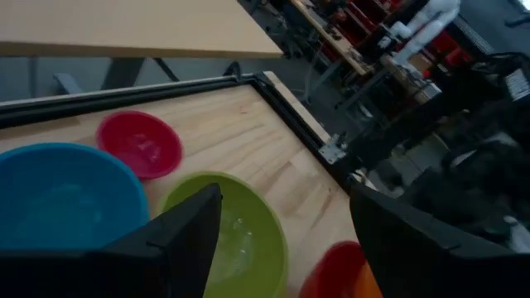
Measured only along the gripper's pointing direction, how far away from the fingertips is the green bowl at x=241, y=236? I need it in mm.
The forward distance from the fingertips along the gripper's pointing direction to the green bowl at x=241, y=236 is 250 mm.
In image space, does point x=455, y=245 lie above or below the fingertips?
In the shot, point x=455, y=245 is below the fingertips.
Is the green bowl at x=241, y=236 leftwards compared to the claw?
Yes
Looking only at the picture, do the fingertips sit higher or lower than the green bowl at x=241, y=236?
In the picture, the fingertips appear higher than the green bowl at x=241, y=236.
